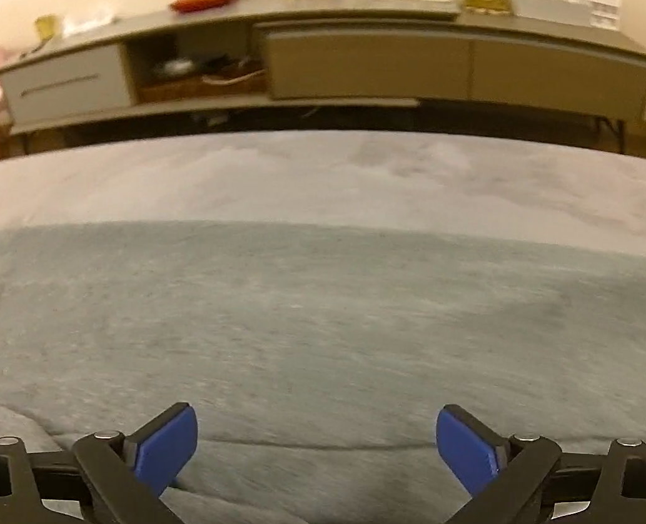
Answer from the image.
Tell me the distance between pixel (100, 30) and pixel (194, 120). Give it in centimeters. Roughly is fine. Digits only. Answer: 53
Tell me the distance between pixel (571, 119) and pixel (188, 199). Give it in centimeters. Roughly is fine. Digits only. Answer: 145
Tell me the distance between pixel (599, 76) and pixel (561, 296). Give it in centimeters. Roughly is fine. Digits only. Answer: 120
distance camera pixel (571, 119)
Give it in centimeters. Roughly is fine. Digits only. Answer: 138
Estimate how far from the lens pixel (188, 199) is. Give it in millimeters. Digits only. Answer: 389
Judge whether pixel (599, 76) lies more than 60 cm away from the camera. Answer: Yes.
